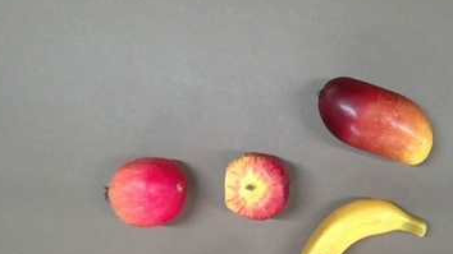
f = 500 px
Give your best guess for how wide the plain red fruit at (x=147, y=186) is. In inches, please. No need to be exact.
3

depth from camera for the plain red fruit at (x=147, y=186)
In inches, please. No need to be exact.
20

